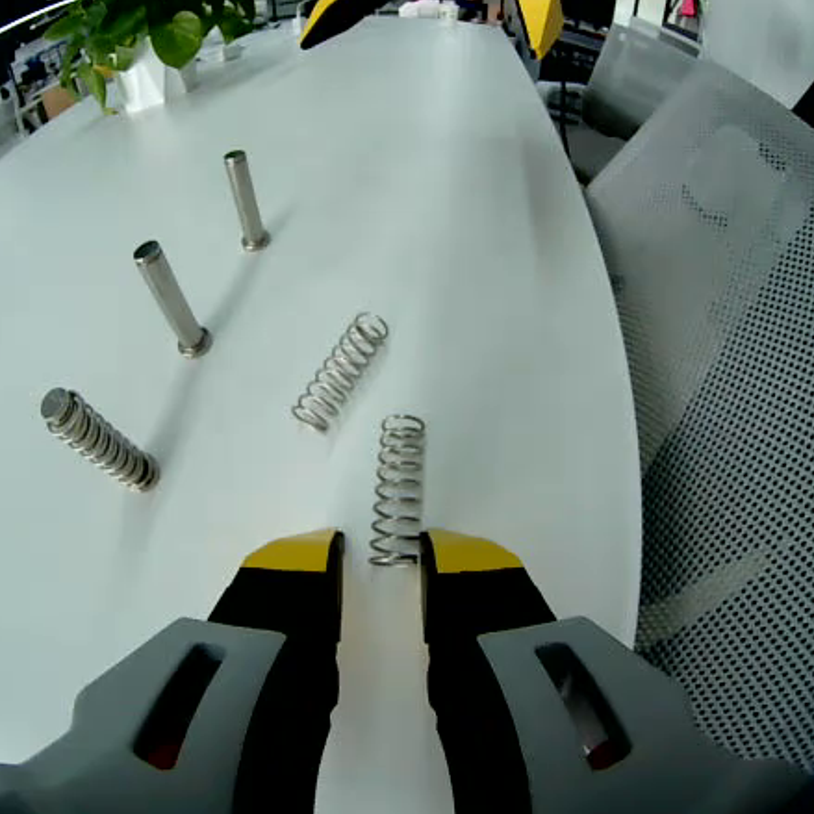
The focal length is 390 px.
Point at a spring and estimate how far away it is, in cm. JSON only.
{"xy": [397, 477], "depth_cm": 13.3}
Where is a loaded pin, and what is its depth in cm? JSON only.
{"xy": [101, 442], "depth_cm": 10.5}
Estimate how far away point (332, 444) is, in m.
0.143
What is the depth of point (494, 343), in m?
0.168
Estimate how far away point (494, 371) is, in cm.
16.0
